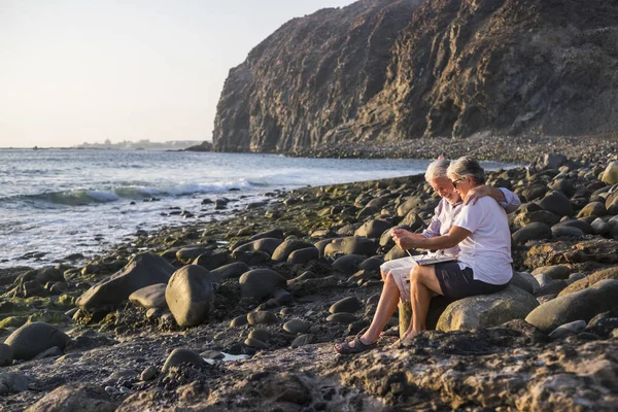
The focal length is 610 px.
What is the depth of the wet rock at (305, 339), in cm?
497.3
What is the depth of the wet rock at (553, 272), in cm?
594.5
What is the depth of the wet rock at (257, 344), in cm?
505.9
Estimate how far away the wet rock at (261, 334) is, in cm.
522.7
